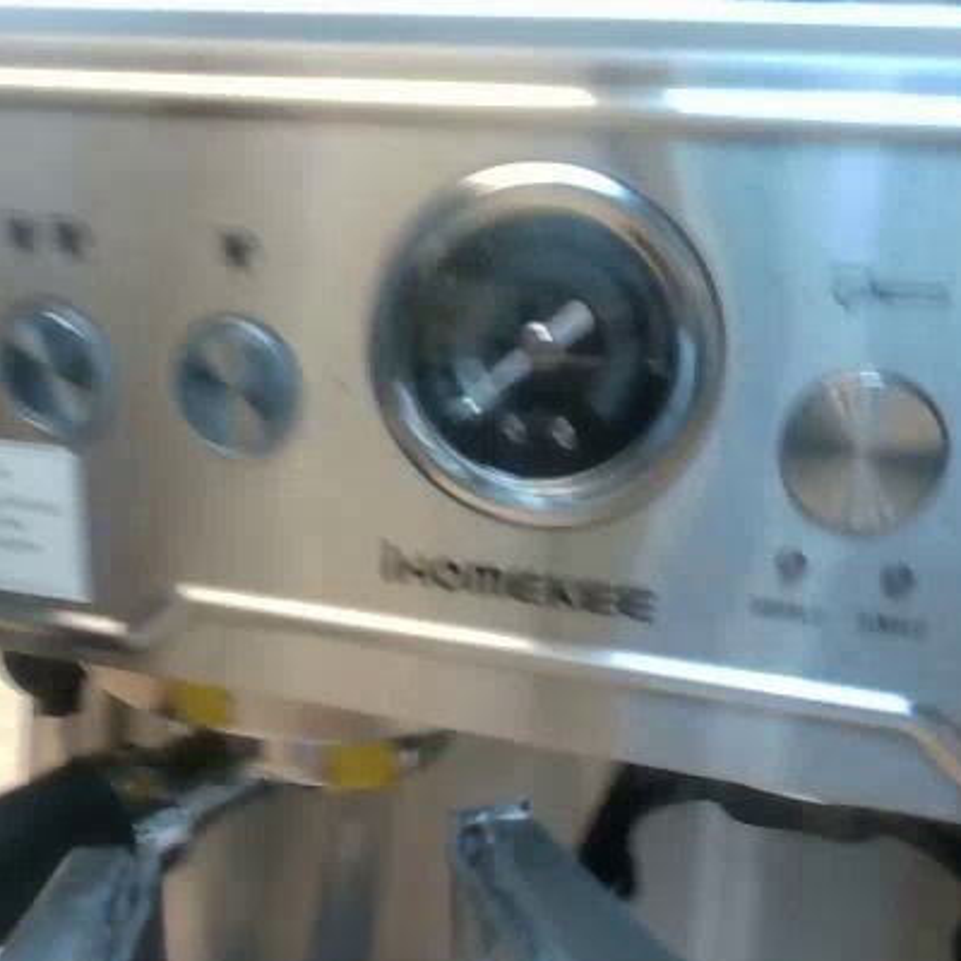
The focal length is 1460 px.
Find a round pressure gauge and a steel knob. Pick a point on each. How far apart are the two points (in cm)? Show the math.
Round pressure gauge: pixel (546, 342), depth ≈ 19.2 cm
Steel knob: pixel (861, 450), depth ≈ 18.1 cm
Gap in the image plane ≈ 4.0 cm
Depth gap = 19.2 − 18.1 = 1.1 cm
Distance = √(gap in the image plane² + depth gap²) = √(4.0² + 1.1²) = 4.1 cm
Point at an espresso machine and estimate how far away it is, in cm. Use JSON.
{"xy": [289, 359], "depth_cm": 20.9}
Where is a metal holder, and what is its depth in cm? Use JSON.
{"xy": [217, 772], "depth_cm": 28.9}
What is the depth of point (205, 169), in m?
0.203
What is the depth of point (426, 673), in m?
0.218
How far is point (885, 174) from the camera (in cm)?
16.9
